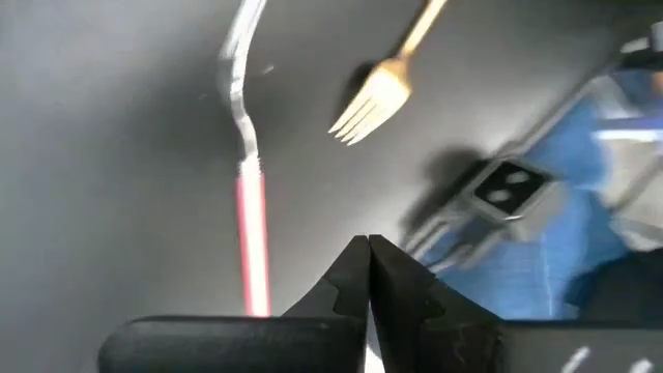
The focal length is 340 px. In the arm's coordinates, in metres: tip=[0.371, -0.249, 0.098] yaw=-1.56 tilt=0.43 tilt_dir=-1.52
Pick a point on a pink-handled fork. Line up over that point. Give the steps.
Pink-handled fork: at (250, 222)
Spot straight below the gripper: (280, 172)
Offset right in the image ≈ -0.020 m
Offset up in the image ≈ -0.027 m
Image right, in the arm's axes = (cos(yaw), sin(yaw)) = (cos(-1.56), sin(-1.56)) = (0.011, -1.000)
Image up, in the arm's axes = (-sin(yaw), cos(yaw)) = (1.000, 0.011)
Move = offset right × image right + offset up × image up = -0.020 × (0.011, -1.000) + (-0.027) × (1.000, 0.011) = (-0.027, 0.020) m
New position = tip + move = (0.371, -0.249) + (-0.027, 0.020) = (0.344, -0.229) m
Distance to move = √((-0.027)² + 0.020²) = 0.034 m
Lined up to begin with (within 0.02 m)? 0.034 ≥ 0.02, so no
